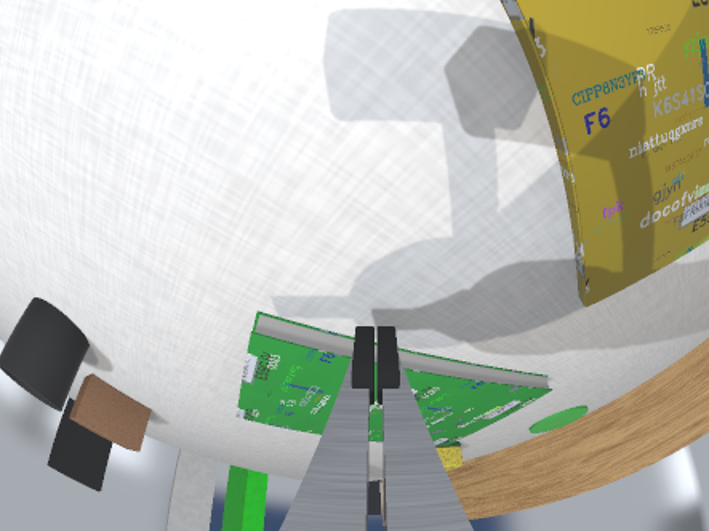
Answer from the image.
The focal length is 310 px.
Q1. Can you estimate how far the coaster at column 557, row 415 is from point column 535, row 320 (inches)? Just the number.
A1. 9.9

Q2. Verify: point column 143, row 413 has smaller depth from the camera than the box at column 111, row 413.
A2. no

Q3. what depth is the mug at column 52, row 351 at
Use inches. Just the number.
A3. 6.5

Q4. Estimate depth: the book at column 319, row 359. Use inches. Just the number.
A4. 6.5

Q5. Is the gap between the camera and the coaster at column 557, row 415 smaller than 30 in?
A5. yes

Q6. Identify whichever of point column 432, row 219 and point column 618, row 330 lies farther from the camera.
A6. point column 618, row 330

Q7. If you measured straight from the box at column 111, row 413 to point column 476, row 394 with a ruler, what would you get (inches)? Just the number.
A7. 16.6

